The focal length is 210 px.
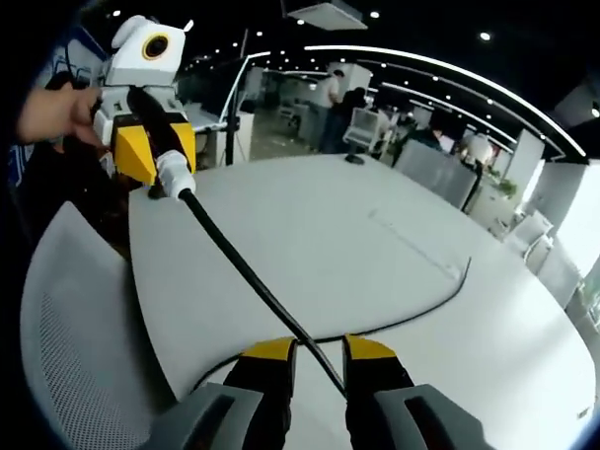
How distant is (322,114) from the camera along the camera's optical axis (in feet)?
10.738

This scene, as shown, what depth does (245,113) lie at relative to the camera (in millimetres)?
1825

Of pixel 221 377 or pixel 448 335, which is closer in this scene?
pixel 221 377

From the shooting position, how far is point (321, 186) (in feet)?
2.174

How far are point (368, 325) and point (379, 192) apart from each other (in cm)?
55.1

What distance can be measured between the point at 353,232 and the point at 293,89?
516.3cm

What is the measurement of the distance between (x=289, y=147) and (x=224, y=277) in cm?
365.0

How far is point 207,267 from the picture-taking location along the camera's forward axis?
1.062ft

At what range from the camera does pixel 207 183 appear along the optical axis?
56.0 cm

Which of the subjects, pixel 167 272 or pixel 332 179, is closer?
pixel 167 272

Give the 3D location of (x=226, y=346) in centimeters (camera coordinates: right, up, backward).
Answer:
(-9.7, -15.5, -22.4)

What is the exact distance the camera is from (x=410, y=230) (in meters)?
0.548

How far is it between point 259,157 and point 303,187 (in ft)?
8.501

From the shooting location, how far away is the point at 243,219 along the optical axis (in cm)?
44.9

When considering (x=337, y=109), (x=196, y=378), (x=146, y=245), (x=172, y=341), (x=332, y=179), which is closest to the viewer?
(x=196, y=378)

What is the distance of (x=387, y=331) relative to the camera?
279 millimetres

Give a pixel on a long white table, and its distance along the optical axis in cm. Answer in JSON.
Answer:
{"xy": [361, 240], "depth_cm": 46.4}

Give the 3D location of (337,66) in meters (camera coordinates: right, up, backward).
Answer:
(0.866, 4.093, -4.163)
